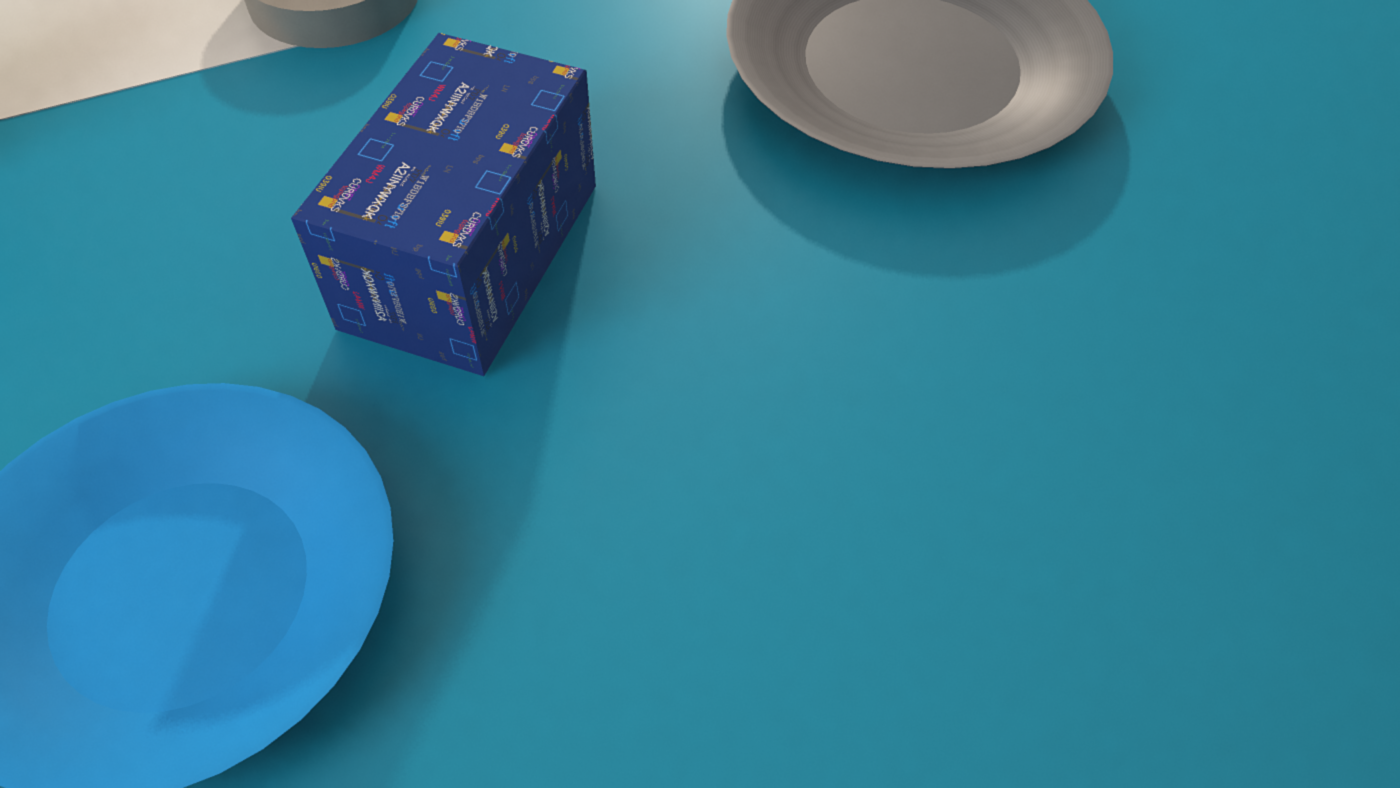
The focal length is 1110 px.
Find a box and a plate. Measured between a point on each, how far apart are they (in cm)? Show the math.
Box: pixel (452, 202), depth ≈ 45.1 cm
Plate: pixel (180, 584), depth ≈ 42.7 cm
Gap in the image plane ≈ 18.1 cm
Depth gap = 45.1 - 42.7 = 2.4 cm
Distance = sqrt(gap in the image plane^2 + depth gap^2) = sqrt(18.1^2 + 2.4^2) = 18.3 cm
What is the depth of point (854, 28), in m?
0.63
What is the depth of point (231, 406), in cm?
45.7
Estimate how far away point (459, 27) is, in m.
0.63
